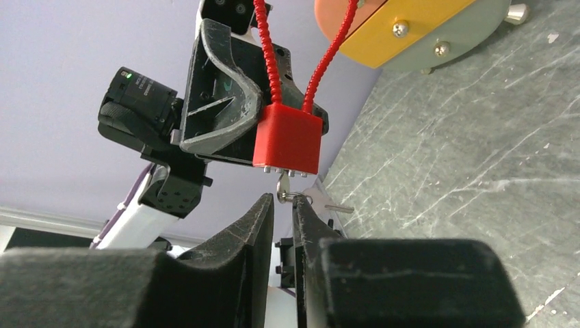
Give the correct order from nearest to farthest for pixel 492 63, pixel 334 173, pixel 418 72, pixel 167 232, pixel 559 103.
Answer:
pixel 559 103 < pixel 492 63 < pixel 418 72 < pixel 334 173 < pixel 167 232

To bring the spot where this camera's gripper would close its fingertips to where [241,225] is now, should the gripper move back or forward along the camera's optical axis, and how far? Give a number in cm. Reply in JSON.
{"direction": "back", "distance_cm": 4.7}

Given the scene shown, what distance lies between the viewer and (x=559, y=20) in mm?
349

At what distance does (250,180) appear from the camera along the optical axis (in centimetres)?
77.8

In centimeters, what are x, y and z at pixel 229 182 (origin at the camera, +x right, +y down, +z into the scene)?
(-17.0, 5.2, 76.8)

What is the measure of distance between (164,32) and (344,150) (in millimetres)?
467

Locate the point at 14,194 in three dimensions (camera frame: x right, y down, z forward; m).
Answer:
(-0.643, 0.073, 0.672)

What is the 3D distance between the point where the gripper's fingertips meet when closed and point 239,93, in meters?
0.069

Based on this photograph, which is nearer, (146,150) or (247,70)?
(247,70)

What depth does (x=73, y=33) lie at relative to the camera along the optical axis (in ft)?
1.797

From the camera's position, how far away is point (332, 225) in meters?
0.671

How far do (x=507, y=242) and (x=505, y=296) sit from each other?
380 millimetres

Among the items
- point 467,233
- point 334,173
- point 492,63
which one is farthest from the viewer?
point 334,173

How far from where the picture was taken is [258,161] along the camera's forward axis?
0.146 m

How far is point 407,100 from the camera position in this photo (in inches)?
22.17

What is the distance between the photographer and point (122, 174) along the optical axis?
2.297ft

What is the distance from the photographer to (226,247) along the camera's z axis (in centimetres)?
8.2

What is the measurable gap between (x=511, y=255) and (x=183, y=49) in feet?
2.079

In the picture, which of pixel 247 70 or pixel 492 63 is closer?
pixel 247 70

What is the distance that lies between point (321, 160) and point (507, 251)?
1.638 feet

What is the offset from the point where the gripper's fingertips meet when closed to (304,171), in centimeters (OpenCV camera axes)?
(1.0, -1.4, 0.1)

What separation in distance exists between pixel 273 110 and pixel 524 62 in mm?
392

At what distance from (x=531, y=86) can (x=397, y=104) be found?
0.809 feet

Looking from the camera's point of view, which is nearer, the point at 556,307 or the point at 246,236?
the point at 246,236

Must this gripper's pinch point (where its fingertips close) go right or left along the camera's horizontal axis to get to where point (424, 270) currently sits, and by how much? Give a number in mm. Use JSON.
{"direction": "right", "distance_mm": 20}

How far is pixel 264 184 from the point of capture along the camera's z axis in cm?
79.0

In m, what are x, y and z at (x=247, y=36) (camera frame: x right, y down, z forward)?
(-0.042, -0.113, 0.265)
